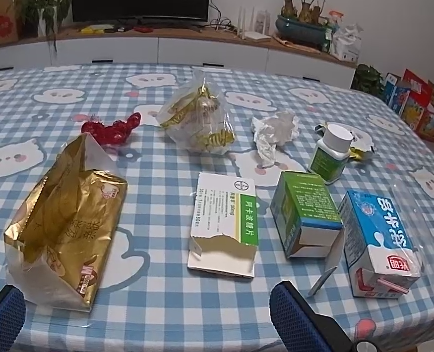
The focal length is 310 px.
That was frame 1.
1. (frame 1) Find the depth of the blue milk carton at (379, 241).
Around 0.265 m.
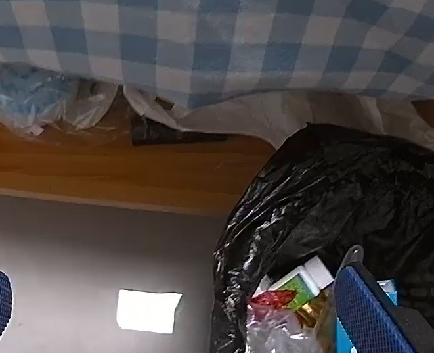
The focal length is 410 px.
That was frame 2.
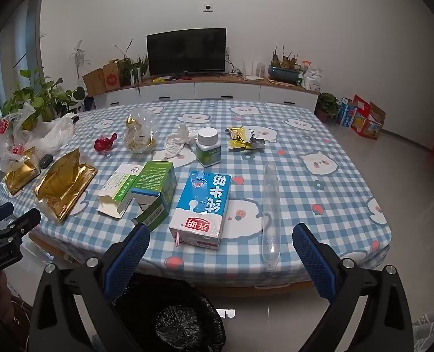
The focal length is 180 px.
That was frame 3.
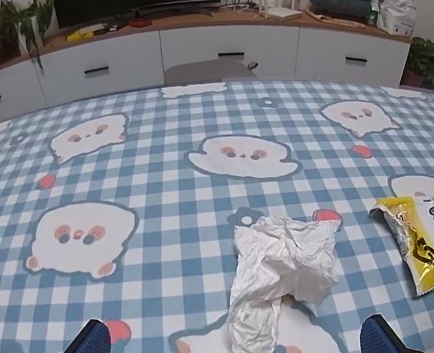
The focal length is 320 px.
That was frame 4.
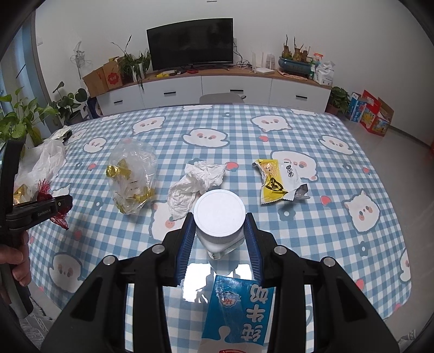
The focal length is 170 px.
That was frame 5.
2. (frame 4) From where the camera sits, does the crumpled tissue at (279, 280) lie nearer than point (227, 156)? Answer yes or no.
yes
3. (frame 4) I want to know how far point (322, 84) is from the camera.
Point (322, 84) sits about 0.447 m away.
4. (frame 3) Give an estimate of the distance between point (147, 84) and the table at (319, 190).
roughly 1.612 m
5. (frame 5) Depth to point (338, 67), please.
Estimated at 1.100 m.
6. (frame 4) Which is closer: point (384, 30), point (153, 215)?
Point (153, 215), by the look of it.
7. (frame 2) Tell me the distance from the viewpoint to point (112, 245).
Around 0.495 m.
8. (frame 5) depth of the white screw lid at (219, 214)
I'd say 0.113 m.
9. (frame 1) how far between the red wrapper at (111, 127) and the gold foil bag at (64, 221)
approx 0.169 m
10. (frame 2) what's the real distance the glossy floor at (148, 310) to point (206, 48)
Around 0.390 m, point to point.
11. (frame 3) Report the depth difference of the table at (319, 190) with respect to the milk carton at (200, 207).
0.074 m.
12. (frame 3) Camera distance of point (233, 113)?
It's about 0.549 m away.
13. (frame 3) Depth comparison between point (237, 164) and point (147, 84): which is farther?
Looks like point (147, 84).
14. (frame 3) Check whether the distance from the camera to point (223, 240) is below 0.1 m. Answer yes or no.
no
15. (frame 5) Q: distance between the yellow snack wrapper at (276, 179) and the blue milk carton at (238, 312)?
Best guess: 0.214 m.
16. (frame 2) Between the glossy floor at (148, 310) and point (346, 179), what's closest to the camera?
It's point (346, 179).
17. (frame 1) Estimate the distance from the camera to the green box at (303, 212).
Roughly 0.261 m.
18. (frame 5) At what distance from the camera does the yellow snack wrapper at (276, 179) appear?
The camera is 0.277 m from the yellow snack wrapper at (276, 179).
